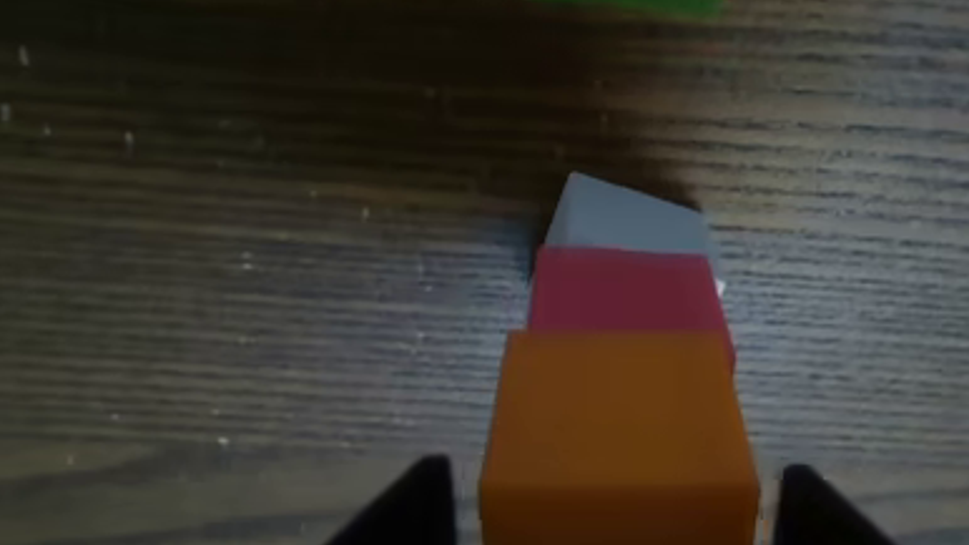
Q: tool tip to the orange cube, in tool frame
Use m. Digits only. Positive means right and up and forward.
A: 0.002, 0.018, -0.014
